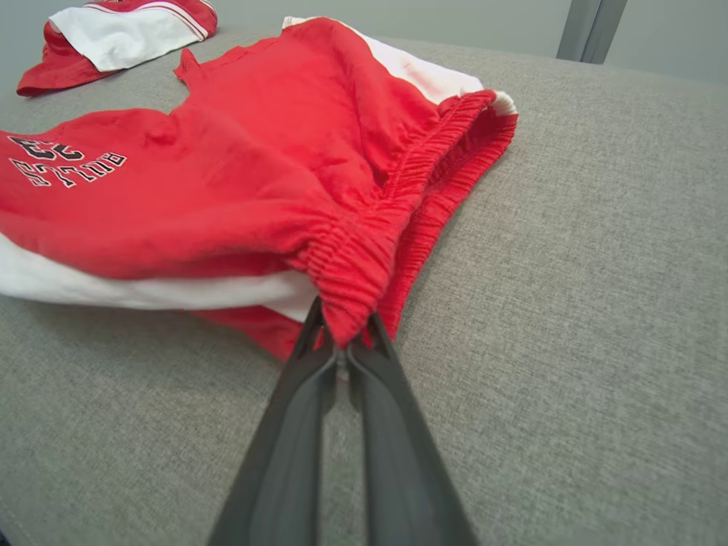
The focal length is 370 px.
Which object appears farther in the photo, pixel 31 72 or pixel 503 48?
pixel 503 48

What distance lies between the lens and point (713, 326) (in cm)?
13.9

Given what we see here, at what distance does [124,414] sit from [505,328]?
0.488 feet

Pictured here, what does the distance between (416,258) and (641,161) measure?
13.5cm

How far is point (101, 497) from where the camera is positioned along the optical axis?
12.3cm

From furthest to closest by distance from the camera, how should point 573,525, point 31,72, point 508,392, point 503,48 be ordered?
point 503,48 > point 31,72 > point 508,392 > point 573,525

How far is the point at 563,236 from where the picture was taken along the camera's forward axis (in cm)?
16.6

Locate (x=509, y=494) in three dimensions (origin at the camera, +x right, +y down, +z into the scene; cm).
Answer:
(4.3, 6.5, 11.3)

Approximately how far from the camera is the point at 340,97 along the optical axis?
0.211 m

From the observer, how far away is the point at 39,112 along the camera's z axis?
0.290 meters

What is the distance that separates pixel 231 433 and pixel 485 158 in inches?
6.58

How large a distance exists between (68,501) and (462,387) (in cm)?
14.8

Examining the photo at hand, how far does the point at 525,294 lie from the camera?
0.150m

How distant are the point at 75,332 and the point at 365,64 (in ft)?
0.660

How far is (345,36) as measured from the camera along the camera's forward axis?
232 mm

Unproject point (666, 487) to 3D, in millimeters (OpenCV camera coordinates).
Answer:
(87, 62, 112)

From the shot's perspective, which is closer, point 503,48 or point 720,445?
point 720,445

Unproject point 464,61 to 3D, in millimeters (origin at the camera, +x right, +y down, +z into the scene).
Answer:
(76, -160, 288)

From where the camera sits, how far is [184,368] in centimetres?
14.5

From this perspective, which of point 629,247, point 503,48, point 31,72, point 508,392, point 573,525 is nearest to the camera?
point 573,525

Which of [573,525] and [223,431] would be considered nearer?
[573,525]

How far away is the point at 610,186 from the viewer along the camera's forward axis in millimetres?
185

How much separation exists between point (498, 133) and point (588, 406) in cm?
13.2
